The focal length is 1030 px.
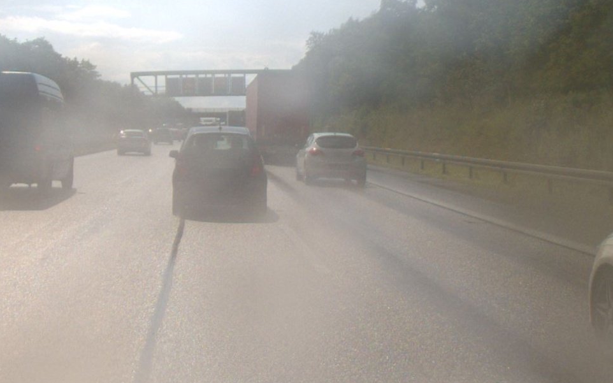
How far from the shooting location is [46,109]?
21.9 m

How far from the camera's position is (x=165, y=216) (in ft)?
58.7

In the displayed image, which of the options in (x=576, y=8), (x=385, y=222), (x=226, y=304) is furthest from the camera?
(x=576, y=8)

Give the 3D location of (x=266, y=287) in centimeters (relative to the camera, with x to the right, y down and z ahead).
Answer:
(-40, 89, 1010)

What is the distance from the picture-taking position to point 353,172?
95.4 feet

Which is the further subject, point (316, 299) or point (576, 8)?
point (576, 8)

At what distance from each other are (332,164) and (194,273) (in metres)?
18.1

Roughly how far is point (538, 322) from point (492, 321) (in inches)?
15.3

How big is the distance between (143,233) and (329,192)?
36.9 ft

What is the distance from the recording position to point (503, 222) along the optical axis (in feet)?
60.4

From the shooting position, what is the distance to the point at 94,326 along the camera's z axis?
8.05m

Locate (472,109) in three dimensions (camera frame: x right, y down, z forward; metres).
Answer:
(8.77, -4.13, 55.09)

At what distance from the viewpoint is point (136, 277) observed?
10624mm

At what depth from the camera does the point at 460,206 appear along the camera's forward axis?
21.7m

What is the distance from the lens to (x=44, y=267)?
1121 cm

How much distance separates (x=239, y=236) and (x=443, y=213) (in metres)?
6.09

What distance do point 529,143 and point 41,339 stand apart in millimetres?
33520

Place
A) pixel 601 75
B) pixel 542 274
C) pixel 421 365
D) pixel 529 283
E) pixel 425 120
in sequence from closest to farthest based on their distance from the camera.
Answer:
pixel 421 365 → pixel 529 283 → pixel 542 274 → pixel 601 75 → pixel 425 120

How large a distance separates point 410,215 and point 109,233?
240 inches

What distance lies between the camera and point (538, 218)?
749 inches

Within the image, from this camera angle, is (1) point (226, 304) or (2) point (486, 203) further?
(2) point (486, 203)

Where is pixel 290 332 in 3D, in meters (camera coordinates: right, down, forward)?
(-0.13, 1.03, 7.96)

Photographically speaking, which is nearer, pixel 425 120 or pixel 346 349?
pixel 346 349
